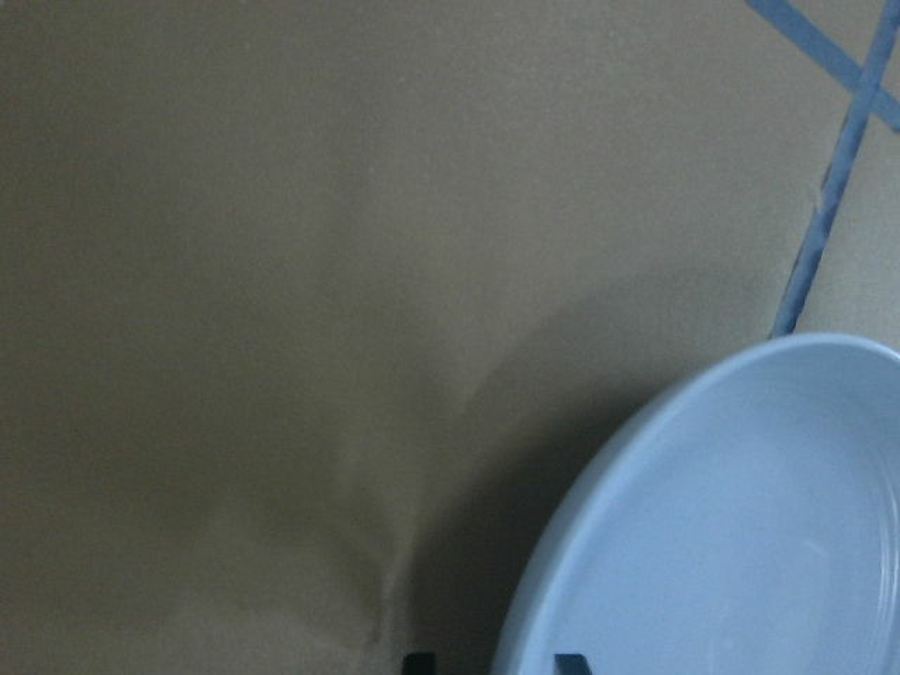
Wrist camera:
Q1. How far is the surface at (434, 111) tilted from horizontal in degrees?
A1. 0

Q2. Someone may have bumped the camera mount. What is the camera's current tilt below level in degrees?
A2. 67

